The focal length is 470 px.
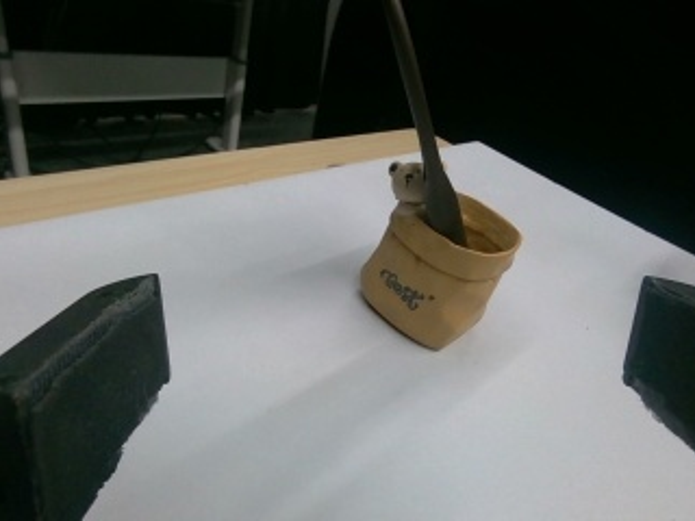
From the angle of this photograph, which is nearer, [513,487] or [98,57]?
[513,487]

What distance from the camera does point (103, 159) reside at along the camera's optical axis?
5.441 feet

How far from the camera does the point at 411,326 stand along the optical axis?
291 millimetres

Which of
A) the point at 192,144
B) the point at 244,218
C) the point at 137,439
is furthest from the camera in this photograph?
the point at 192,144

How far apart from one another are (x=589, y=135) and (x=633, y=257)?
2.854ft

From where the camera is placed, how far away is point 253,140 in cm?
210.1

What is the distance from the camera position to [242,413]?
0.231 metres

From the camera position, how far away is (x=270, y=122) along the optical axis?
90.70 inches

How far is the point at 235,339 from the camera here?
26.7 centimetres

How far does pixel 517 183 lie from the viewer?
57.1 cm

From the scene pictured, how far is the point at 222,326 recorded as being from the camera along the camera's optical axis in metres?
0.273

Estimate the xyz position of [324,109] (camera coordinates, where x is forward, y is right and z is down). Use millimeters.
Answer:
(1692, -82, -541)

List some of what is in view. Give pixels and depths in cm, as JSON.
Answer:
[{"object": "small tan pouch", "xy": [441, 278], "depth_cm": 26.8}]

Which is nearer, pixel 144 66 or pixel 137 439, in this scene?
pixel 137 439

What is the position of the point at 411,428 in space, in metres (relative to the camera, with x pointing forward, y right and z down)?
(0.247, 0.034, 0.088)

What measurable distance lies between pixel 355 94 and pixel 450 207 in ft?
4.883

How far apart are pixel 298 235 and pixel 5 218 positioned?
207 mm

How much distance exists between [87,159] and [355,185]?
4.939 feet
